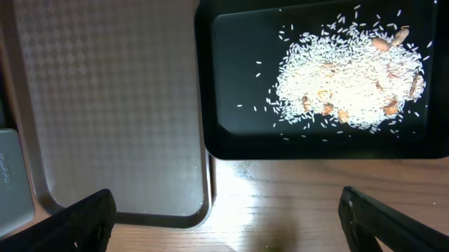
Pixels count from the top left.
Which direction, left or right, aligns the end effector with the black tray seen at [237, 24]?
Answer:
With respect to the fingers, the black tray seen at [237, 24] is located on the right.
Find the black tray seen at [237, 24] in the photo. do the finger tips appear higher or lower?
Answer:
The finger tips are lower in the photo.
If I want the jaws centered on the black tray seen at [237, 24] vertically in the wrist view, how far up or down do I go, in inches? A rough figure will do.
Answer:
To bring the jaws onto the black tray seen at [237, 24] vertically in the wrist view, the gripper should travel 3 in up.
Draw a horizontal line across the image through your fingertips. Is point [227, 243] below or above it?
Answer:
In the image, point [227, 243] is below the fingertips.
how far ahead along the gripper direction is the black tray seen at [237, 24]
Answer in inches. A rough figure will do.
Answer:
Along the tool axis, the black tray seen at [237, 24] sits beyond the tool tip by 9 in.
